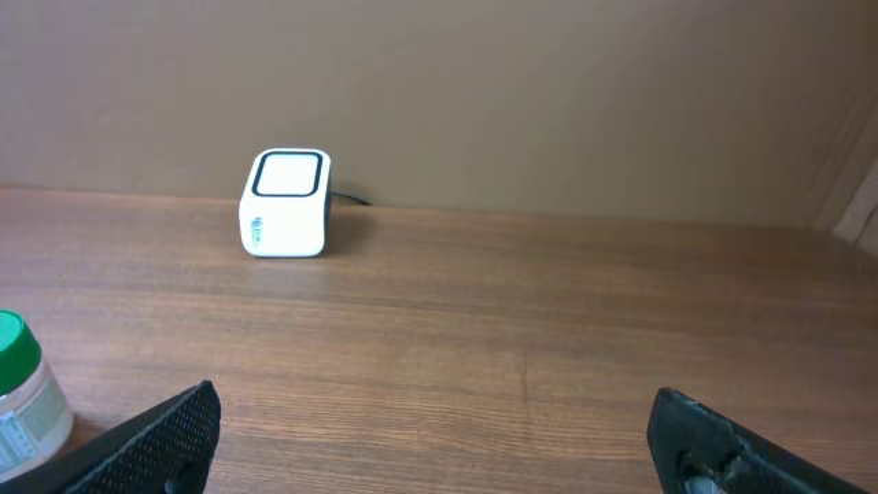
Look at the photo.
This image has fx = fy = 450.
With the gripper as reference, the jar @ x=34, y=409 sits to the left.
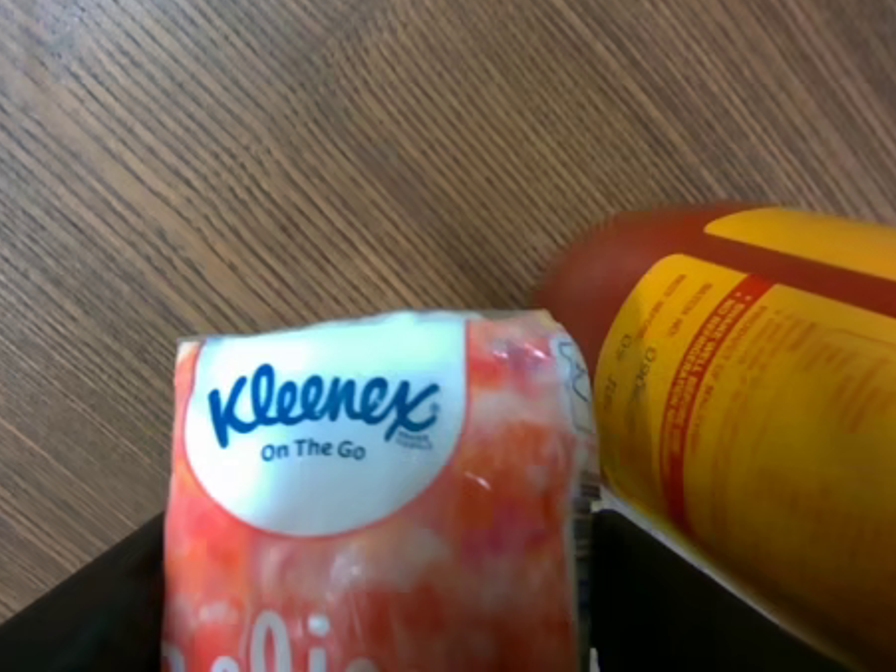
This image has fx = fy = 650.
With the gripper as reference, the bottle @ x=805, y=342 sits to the right.
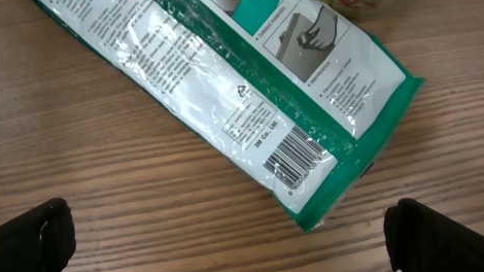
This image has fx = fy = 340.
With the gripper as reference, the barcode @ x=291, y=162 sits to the right.
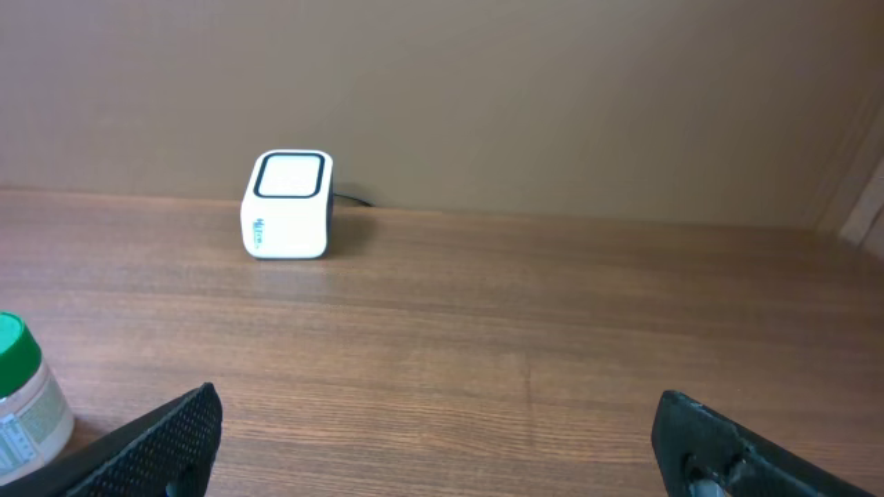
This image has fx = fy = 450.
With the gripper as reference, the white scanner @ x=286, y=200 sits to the left.
